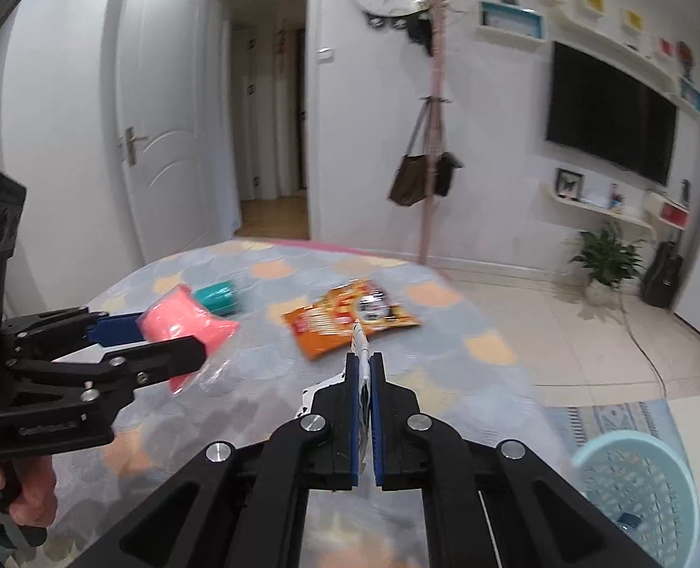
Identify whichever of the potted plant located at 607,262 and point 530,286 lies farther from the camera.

Point 530,286 is deeper.

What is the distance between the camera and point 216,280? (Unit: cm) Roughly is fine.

Close to 35 centimetres.

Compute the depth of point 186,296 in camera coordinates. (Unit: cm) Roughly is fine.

Point 186,296 sits about 16 centimetres away.

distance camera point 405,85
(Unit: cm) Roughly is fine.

131 centimetres from the camera.

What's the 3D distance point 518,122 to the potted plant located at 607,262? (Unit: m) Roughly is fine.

0.94 metres

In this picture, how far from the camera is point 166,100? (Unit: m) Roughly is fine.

About 1.17 metres from the camera.

